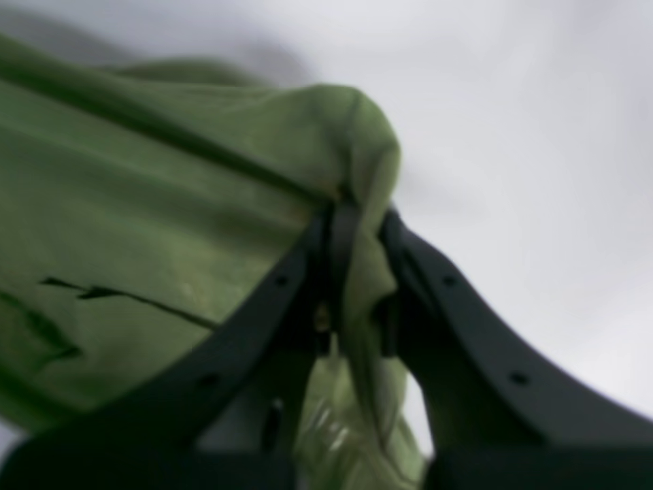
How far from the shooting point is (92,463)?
0.04 meters

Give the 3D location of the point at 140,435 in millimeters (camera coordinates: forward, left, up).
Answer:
(50, 23, -24)

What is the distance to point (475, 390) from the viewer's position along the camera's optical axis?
0.06 m

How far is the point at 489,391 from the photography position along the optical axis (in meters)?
0.06

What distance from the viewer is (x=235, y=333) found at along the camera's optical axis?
70 millimetres

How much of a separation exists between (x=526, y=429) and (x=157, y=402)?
51 mm

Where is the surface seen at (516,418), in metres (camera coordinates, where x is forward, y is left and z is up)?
(0.049, -0.026, -0.024)

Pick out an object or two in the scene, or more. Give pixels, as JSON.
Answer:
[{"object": "shirt", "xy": [101, 224]}]

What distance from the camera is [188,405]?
0.06 metres

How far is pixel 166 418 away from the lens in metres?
0.05

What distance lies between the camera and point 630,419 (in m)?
0.05

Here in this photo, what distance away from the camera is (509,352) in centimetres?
6.0
